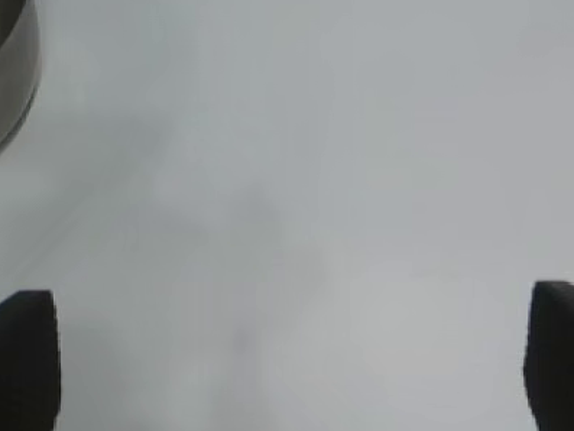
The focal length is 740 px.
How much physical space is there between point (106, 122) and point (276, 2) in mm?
144

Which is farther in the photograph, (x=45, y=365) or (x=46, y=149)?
(x=46, y=149)

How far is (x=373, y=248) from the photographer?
0.364m

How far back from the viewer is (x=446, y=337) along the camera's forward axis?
336 mm

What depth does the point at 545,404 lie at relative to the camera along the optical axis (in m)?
0.118

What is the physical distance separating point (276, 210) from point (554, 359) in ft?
0.884

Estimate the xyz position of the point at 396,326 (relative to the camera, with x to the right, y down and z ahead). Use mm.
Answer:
(49, 49, 339)

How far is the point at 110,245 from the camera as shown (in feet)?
1.204

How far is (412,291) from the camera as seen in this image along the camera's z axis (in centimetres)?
35.0

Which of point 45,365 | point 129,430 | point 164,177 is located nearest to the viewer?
point 45,365

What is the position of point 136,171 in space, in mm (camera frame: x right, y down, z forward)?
(-80, -24, 395)

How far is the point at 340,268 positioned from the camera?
358mm

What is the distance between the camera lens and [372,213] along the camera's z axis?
1.234ft

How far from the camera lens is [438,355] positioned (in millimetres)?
331

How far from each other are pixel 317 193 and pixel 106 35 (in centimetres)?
18.3

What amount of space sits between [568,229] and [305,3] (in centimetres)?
22.1

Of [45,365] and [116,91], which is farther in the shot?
[116,91]

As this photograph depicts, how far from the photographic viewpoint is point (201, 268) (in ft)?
1.176

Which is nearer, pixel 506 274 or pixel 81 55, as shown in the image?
pixel 506 274

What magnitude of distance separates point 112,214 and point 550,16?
0.298m

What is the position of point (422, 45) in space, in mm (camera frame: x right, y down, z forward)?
(84, -105, 451)

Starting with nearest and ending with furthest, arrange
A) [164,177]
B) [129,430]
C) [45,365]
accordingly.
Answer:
[45,365], [129,430], [164,177]

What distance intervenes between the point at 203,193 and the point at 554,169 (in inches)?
7.25
